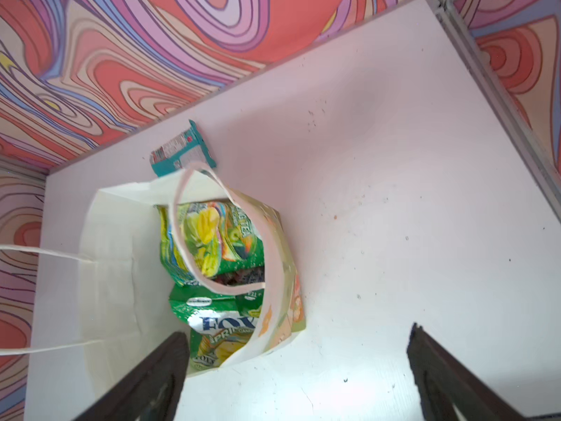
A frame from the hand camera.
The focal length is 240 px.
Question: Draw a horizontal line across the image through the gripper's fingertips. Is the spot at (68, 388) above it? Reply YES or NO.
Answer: NO

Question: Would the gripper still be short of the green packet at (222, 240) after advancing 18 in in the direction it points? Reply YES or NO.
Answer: NO

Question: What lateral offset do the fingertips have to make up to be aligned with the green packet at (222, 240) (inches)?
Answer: 3.7 in to the left

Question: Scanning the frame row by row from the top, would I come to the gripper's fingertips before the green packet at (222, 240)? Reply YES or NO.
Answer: NO

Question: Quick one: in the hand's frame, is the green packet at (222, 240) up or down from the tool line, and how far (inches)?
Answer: 2.9 in down

